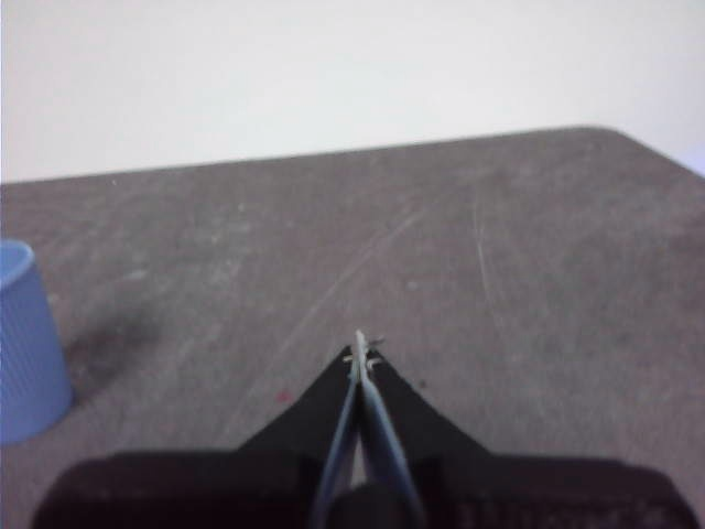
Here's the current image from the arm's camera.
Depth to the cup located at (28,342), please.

~28.6 cm

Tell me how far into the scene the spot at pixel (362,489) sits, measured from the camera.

~7.9 cm

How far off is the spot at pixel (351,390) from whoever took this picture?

~10.8 cm

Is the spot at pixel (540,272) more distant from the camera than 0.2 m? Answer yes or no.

yes

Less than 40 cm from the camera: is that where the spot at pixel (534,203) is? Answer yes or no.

no

